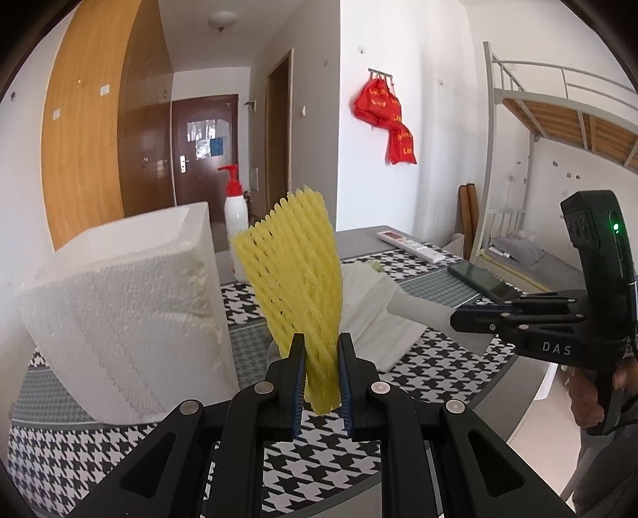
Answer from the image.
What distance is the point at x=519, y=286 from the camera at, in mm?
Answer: 1072 mm from the camera.
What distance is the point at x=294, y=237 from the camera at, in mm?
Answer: 118 mm from the camera.
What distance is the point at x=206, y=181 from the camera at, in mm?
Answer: 3218 mm from the camera.
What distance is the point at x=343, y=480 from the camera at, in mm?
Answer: 142 mm from the camera.
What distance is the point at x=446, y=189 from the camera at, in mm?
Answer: 1870 mm from the camera.
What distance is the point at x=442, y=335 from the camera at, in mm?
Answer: 295 mm from the camera.
